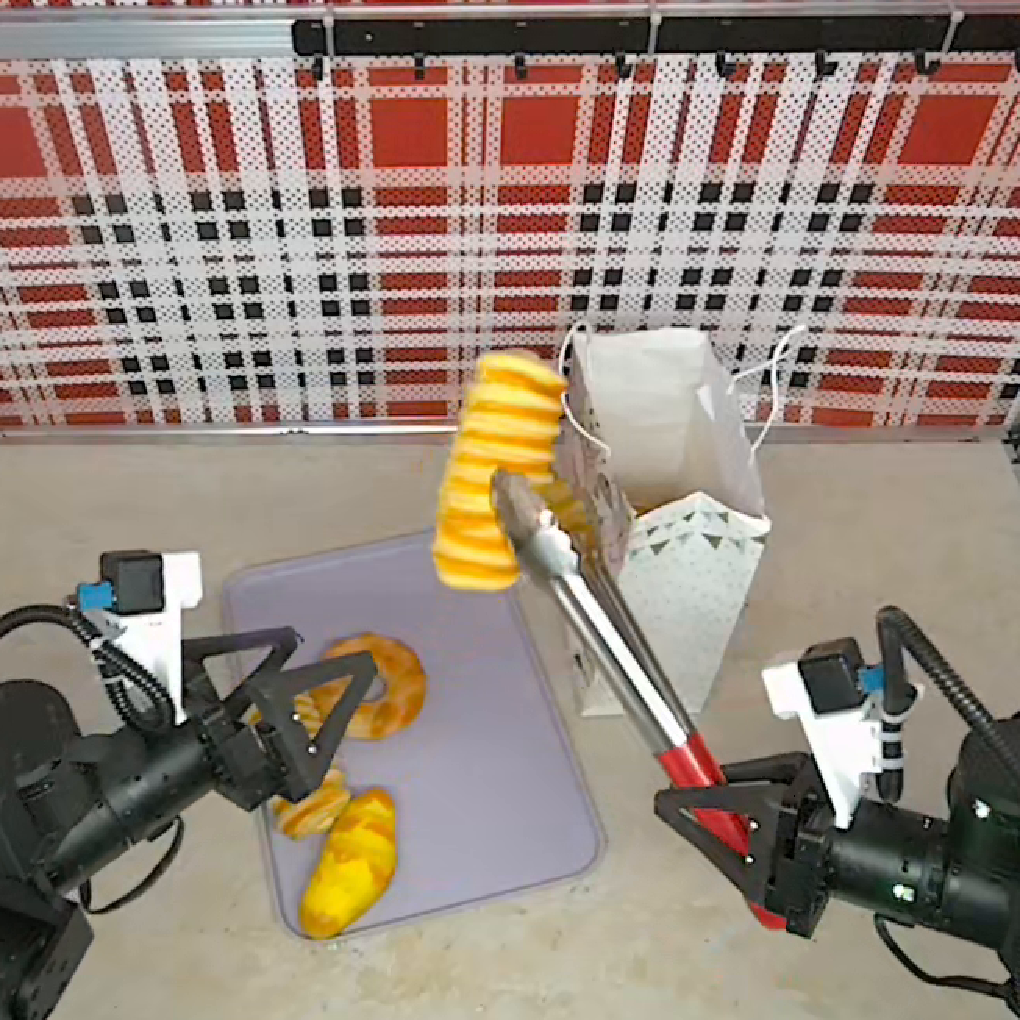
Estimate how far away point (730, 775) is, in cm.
65.7
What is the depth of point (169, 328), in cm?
118.7
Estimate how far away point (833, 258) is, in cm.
112.6
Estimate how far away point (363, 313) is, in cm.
117.6
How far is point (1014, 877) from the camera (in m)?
0.54
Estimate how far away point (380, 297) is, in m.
1.17
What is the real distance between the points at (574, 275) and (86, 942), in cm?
80.4
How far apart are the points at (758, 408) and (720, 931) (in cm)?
60.8
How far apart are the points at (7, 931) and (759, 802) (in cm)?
38.5
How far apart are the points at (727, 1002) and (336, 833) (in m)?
0.32
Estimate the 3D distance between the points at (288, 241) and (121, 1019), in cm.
69.6
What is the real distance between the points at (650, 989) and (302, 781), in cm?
40.9
